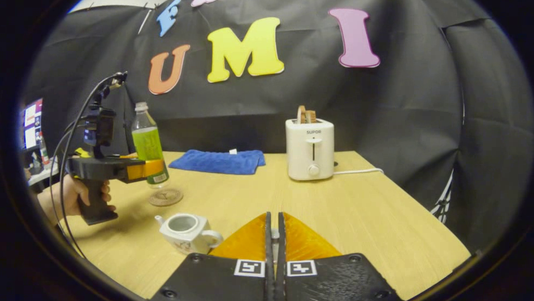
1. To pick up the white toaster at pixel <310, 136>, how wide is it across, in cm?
12.6 centimeters.
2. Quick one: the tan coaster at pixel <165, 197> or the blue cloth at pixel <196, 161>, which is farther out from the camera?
The blue cloth.
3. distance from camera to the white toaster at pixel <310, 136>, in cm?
44.3 centimeters.
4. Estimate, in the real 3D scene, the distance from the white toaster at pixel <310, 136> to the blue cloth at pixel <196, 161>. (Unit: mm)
432 millimeters.
